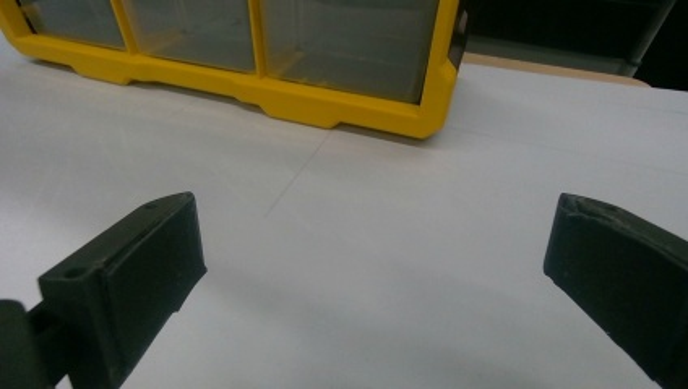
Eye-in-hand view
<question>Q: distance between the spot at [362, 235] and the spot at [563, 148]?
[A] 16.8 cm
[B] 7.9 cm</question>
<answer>A</answer>
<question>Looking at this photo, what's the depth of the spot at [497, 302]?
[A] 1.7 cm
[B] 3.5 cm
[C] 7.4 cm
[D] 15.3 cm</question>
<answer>D</answer>
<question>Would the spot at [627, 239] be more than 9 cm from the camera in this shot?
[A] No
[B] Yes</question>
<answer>A</answer>
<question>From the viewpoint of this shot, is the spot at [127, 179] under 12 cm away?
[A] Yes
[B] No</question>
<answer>B</answer>
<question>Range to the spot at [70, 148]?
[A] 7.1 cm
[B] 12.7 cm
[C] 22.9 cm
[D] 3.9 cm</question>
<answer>C</answer>
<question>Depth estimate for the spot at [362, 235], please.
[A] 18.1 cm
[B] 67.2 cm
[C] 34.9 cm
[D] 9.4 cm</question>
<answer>A</answer>
